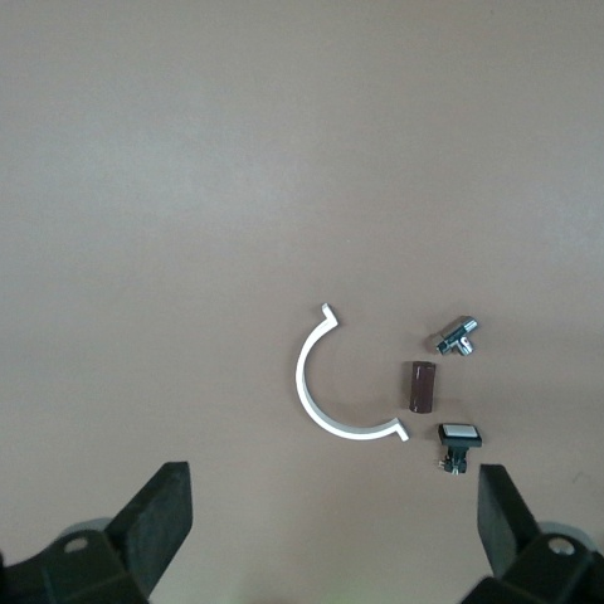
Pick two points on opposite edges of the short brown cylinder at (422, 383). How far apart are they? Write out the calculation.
True span: about 6.3 cm
Endpoints: (420, 411), (424, 361)
Apparent span = sqrt((424 - 420)^2 + (411 - 361)^2) = 50 px
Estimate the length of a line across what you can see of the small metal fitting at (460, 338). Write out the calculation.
True span: about 5.7 cm
Endpoints: (441, 353), (478, 326)
Apparent span = sqrt((478 - 441)^2 + (353 - 326)^2) = 46 px
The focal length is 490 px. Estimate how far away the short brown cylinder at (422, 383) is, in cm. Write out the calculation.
Distance from the camera = focal length * true span / apparent span = 490 * 6.3 / 50 = 61.7 cm
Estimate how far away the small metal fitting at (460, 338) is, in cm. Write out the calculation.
Distance from the camera = focal length * true span / apparent span = 490 * 5.7 / 46 = 60.7 cm
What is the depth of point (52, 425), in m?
0.620
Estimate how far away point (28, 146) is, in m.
0.573
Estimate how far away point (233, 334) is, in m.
0.613
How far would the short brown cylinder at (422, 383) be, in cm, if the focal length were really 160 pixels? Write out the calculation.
Distance from the camera = focal length * true span / apparent span = 160 * 6.3 / 50 = 20.2 cm
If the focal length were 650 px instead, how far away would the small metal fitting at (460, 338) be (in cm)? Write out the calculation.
Distance from the camera = focal length * true span / apparent span = 650 * 5.7 / 46 = 80.5 cm
